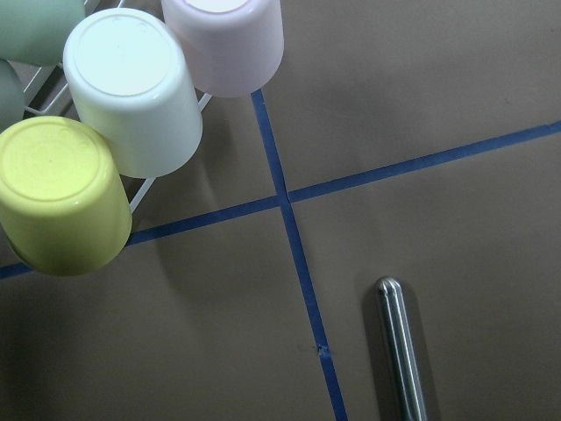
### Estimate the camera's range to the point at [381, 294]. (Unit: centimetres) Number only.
33.2

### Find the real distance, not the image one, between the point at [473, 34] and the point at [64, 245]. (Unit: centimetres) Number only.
35.0

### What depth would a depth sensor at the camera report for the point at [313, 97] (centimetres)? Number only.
34.6

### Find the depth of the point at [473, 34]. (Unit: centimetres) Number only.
34.5

